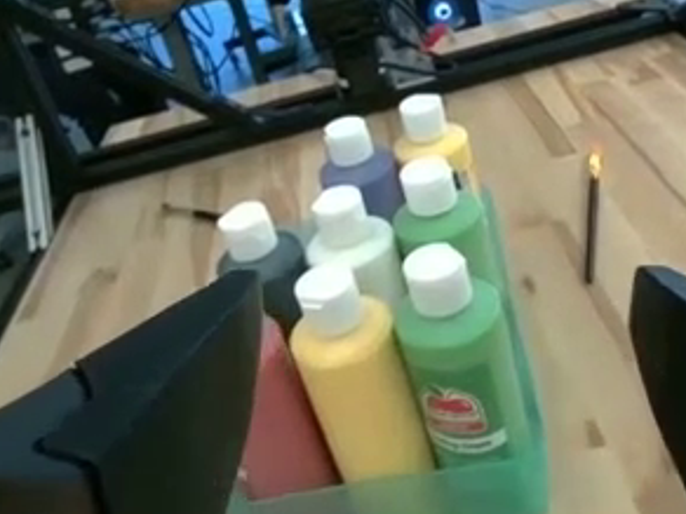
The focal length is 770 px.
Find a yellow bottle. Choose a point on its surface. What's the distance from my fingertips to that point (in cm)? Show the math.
Where the fingertips would meet: pixel (468, 306), depth ≈ 10.9 cm
Yellow bottle: pixel (346, 355), depth ≈ 33.7 cm
Forward = object depth - fingertip depth = 33.7 - 10.9 = 22.8 cm
Right of the fingertips ≈ -3.1 cm
Down from the fingertips ≈ 6.0 cm
Straight-line distance = √(forward² + right² + down²) = √(22.8² + (-3.1)² + 6.0²) = 23.8 cm
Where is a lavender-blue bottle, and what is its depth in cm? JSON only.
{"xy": [362, 163], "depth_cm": 47.6}
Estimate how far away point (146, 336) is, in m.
0.081
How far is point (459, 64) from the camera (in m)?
0.907
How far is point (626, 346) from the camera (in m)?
0.488
